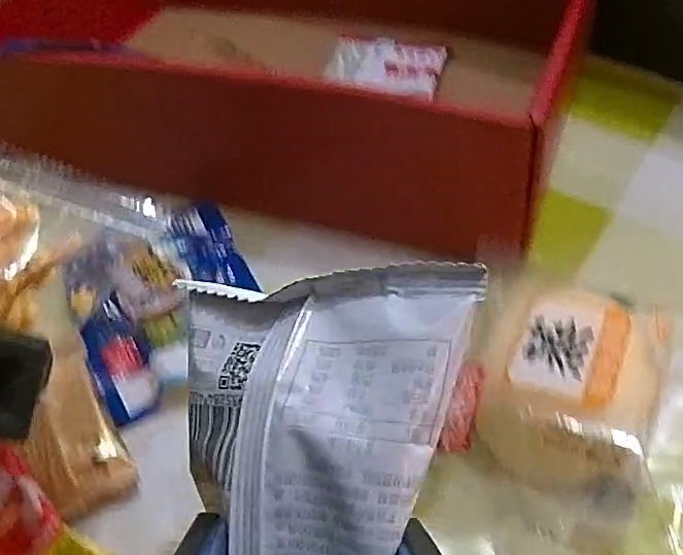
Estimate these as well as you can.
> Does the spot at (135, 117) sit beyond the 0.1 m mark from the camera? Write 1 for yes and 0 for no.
1
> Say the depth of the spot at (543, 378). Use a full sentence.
Along the camera's viewing axis, the spot at (543, 378) is 0.203 m out.
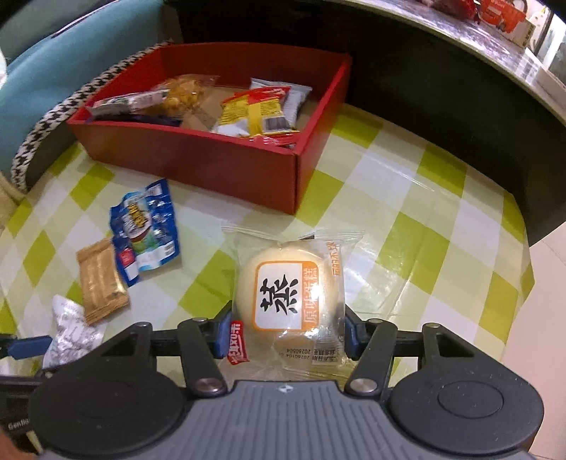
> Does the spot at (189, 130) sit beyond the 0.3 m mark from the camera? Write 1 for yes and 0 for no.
0
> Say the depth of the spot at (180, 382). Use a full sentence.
Along the camera's viewing axis, the spot at (180, 382) is 0.160 m out.
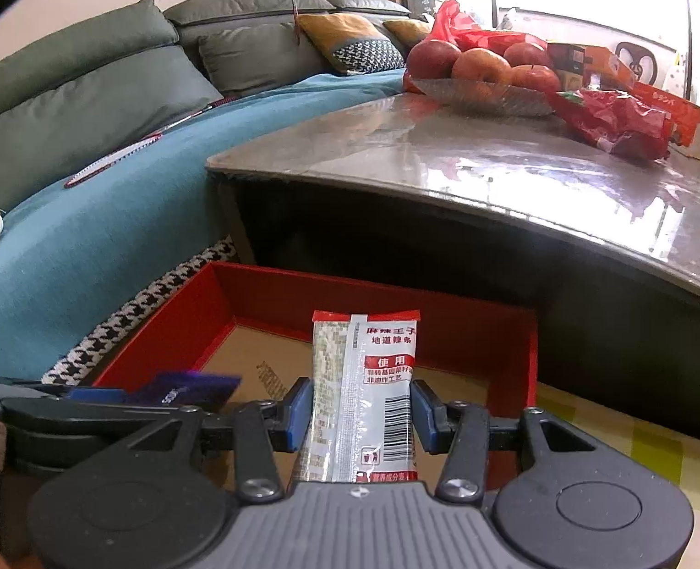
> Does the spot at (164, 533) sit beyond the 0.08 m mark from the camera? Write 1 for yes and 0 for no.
0
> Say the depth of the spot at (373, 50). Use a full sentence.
Along the camera's viewing axis, the spot at (373, 50) is 1.041 m out.
